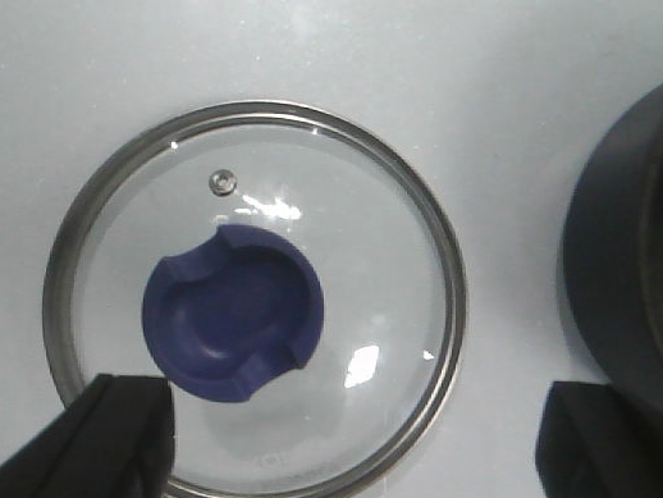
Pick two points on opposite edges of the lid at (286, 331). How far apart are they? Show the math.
Real span: about 17.4 cm
Opposite edges: (110, 160), (406, 448)
Apparent span = sqrt((406 - 110)^2 + (448 - 160)^2) = 413 px
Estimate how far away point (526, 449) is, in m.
0.265
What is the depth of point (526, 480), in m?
0.265
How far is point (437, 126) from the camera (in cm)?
26.7
